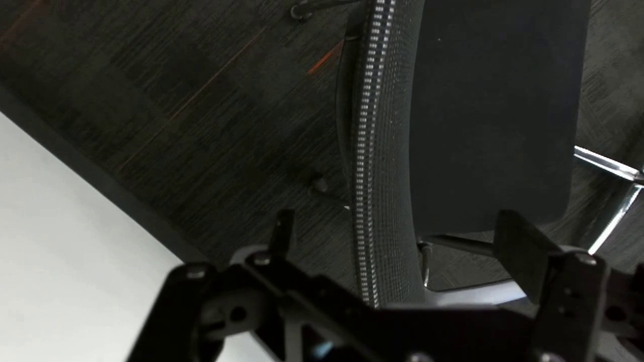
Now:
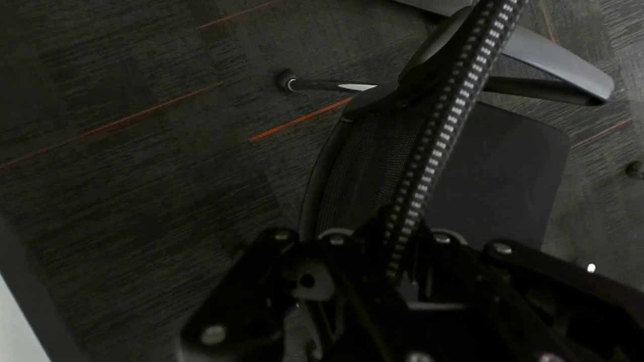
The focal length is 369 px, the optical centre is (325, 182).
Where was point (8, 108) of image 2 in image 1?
[108, 116]
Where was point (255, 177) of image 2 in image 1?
[324, 106]
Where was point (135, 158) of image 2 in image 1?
[219, 124]
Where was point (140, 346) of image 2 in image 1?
hidden
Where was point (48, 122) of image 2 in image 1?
[141, 117]
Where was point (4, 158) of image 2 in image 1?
[123, 158]
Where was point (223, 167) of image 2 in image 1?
[293, 107]
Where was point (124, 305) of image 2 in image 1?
[256, 243]
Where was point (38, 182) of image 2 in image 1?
[155, 168]
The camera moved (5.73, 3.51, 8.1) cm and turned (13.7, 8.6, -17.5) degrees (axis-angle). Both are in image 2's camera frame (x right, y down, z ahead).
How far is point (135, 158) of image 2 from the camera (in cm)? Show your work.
Same point in image 1: (219, 124)
Lens distortion: small
Corrected for the turn = (219, 124) rotated by (-13.7, -8.6, 17.5) degrees = (169, 172)
Parallax in x = 169 − 135 = 34 px
Pixels from centre = 169 − 325 = -156 px
Depth = (focal length × move right − pixels from centre × move ahead) ÷ parallax = (369 × 5.73 − (-156) × 8.1) ÷ 34 = (2114.37 − (-1263.6)) ÷ 34 = 3377.97 ÷ 34 = 99.4 cm
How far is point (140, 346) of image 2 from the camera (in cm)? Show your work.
Same point in image 1: hidden, so can't triangulate
Estimated depth ≈ 103.1 cm
